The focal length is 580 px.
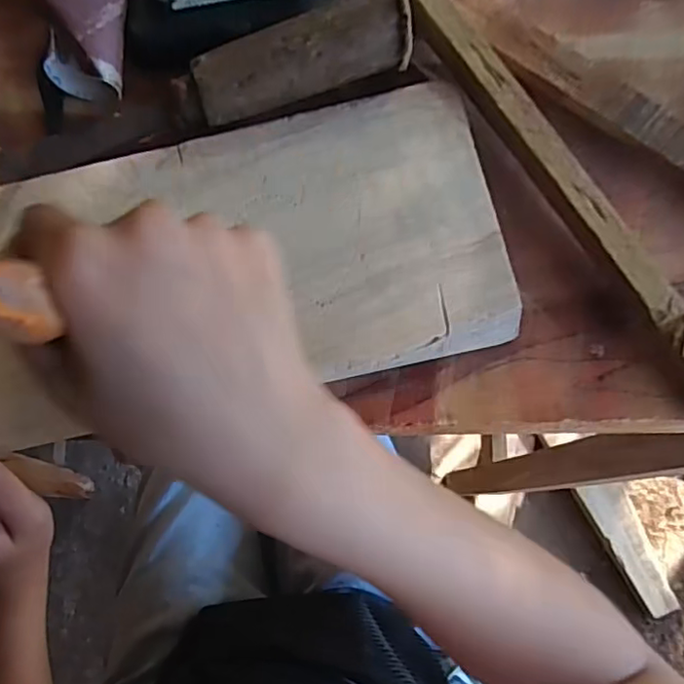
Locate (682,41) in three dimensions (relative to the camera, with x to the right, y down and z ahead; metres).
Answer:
(0.161, -0.143, 0.363)

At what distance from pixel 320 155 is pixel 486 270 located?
0.097 meters

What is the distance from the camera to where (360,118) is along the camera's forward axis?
12.40 inches

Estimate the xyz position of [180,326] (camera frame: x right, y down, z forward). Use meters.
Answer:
(-0.047, -0.004, 0.161)

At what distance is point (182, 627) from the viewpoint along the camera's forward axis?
1.371 ft

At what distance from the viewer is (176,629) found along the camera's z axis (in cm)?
41.6

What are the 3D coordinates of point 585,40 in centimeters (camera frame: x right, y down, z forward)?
(11.5, -14.6, 35.8)

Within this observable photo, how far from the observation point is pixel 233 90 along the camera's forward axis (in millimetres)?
295

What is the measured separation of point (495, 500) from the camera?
1175 mm

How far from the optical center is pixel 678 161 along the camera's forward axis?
32.9 cm

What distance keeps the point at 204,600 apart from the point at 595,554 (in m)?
0.919

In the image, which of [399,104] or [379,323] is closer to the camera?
[379,323]

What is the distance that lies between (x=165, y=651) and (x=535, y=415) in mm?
328

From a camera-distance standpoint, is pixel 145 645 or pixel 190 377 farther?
pixel 145 645

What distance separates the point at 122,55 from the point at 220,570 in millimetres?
367

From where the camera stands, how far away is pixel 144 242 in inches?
6.33

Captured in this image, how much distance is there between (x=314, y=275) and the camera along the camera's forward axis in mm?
287

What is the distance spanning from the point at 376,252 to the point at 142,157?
12.5 cm

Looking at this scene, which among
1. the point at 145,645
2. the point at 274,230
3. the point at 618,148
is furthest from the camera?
the point at 145,645

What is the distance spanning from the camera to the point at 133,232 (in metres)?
0.161

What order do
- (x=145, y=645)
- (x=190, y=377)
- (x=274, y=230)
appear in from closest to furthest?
(x=190, y=377) → (x=274, y=230) → (x=145, y=645)

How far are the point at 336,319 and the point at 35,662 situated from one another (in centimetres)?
25.0

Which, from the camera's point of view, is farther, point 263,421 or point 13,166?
point 13,166
